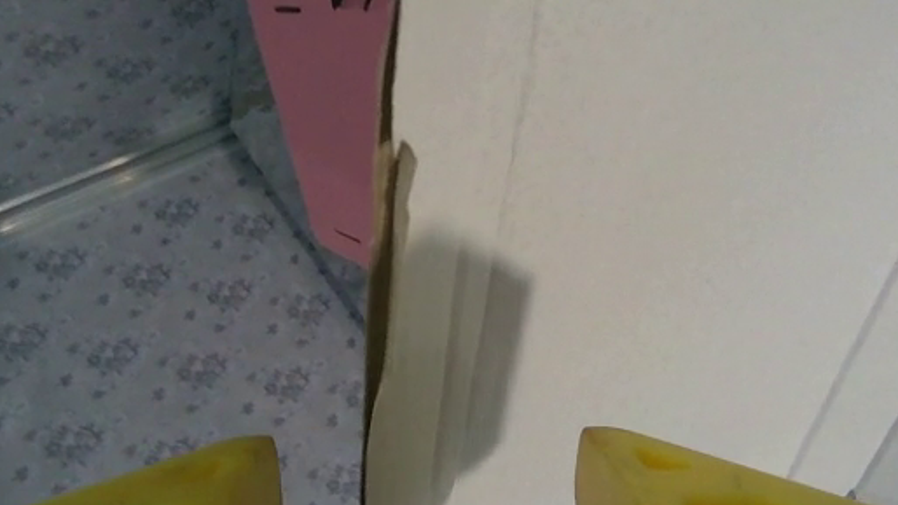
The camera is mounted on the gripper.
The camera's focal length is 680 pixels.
tool tip to the pink cardboard blank along axis:
16.7in.
hand lateral shift for the pink cardboard blank:
2.7in left.
